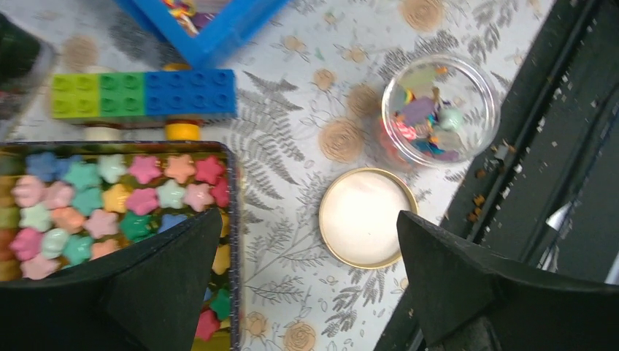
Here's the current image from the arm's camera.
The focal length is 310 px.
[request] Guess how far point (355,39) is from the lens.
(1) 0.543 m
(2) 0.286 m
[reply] 2
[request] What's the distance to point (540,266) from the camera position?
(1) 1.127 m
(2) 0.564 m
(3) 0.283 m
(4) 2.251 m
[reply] 3
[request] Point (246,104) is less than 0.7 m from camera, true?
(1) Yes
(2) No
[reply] 1
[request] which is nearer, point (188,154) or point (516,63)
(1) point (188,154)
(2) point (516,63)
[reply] 1
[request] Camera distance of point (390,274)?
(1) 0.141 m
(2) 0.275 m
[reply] 2
